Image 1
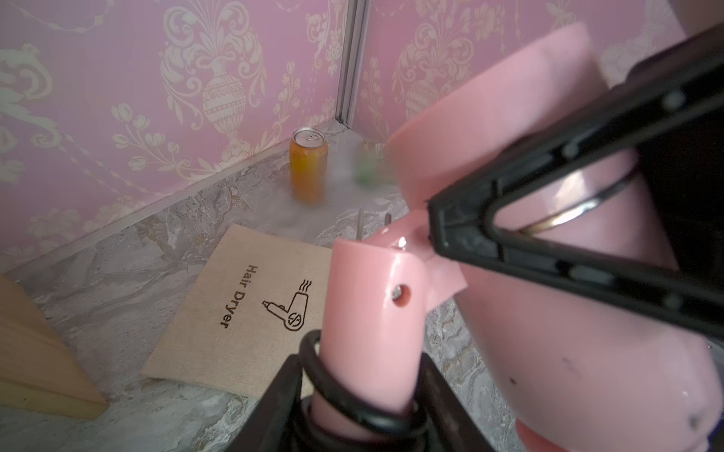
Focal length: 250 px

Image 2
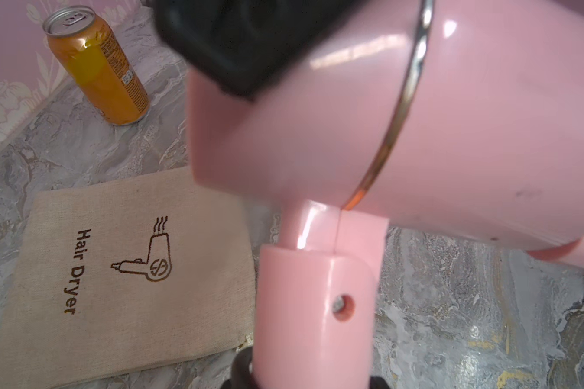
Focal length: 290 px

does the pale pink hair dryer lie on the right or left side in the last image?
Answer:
right
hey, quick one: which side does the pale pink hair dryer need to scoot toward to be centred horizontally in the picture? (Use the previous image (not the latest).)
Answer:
left
